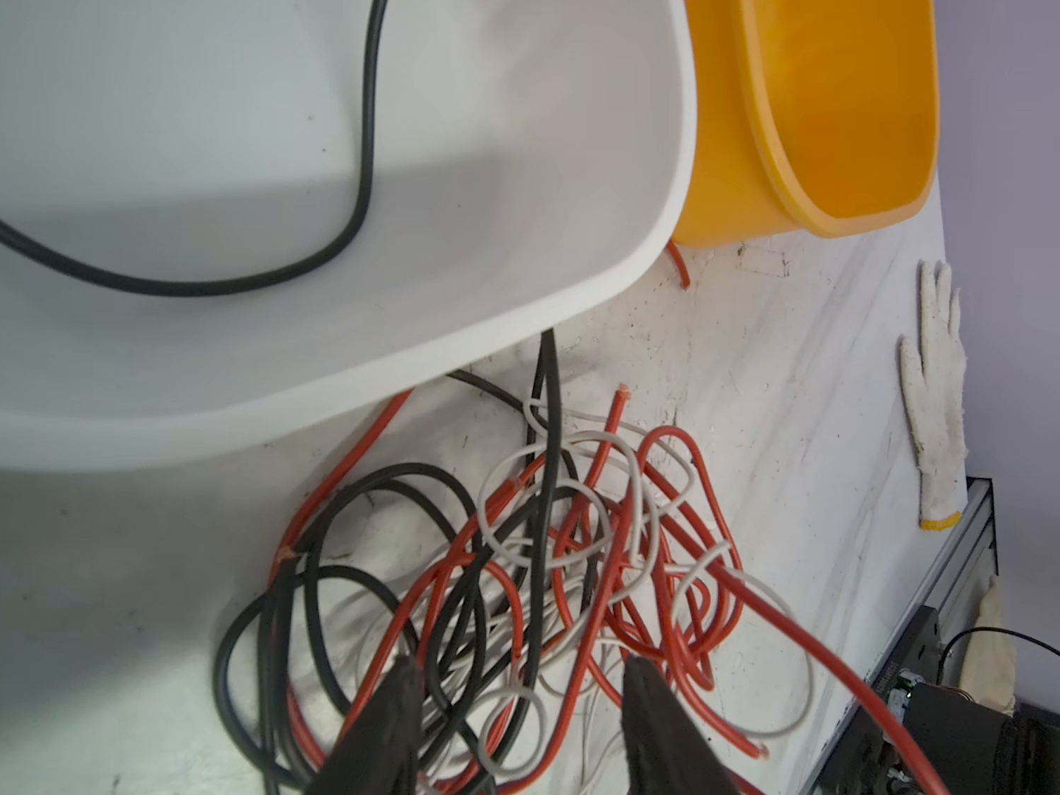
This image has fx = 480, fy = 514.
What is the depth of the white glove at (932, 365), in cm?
38.0
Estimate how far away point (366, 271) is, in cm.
13.2
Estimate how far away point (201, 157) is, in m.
0.111
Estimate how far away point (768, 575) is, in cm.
26.3
